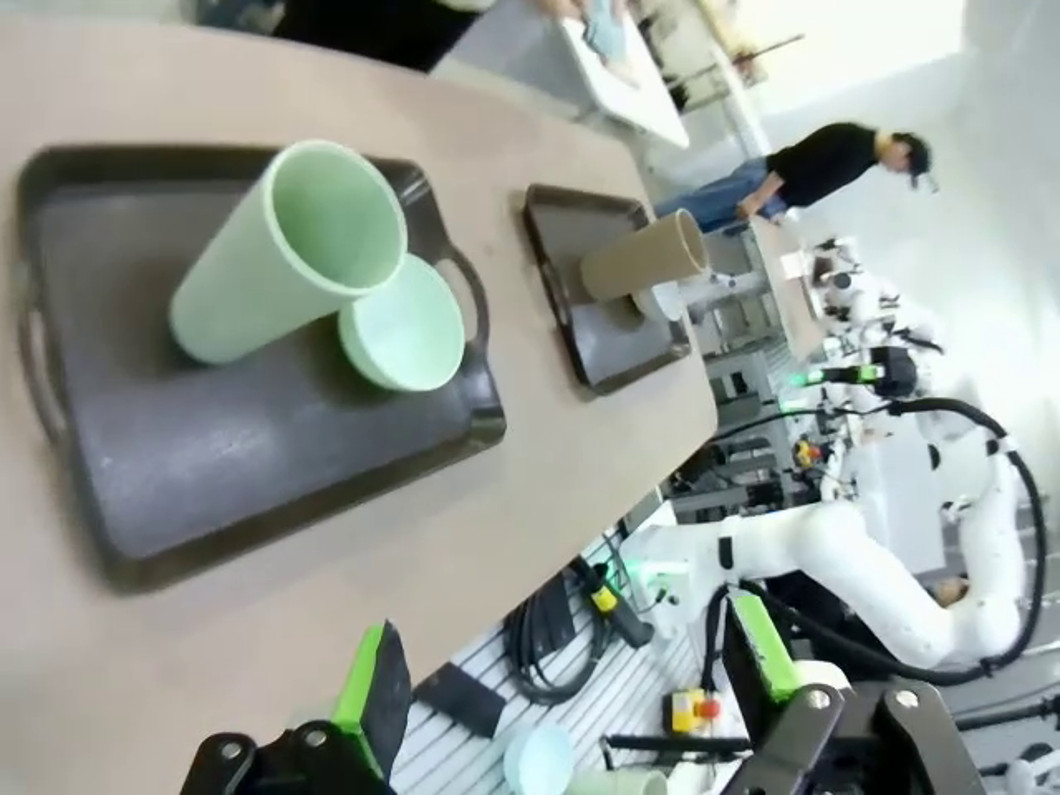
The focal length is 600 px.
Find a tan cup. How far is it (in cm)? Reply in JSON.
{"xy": [660, 252], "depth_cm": 72.4}
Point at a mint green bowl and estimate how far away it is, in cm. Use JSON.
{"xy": [399, 332], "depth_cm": 46.1}
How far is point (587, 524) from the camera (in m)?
0.69
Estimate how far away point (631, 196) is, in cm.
106.0
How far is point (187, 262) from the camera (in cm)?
36.7
